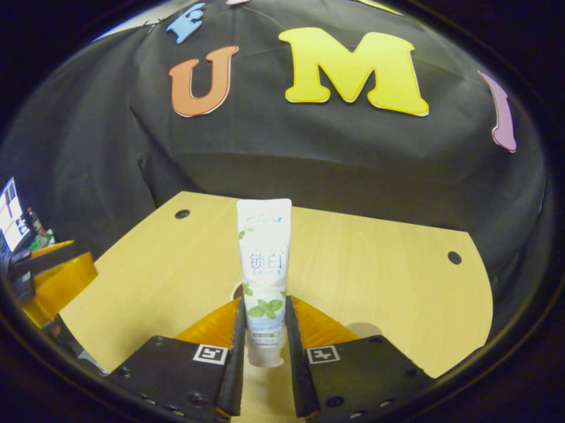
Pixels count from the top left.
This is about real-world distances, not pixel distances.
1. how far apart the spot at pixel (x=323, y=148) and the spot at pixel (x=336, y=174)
approximately 82 millimeters
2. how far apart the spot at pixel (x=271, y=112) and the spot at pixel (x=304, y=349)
approximately 551 millimeters
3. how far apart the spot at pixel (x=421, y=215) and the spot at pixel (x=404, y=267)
approximately 202 millimeters
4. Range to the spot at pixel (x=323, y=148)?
approximately 448 millimeters
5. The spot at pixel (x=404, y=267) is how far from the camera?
approximately 335 millimeters
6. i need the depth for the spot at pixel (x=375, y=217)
approximately 492 millimeters
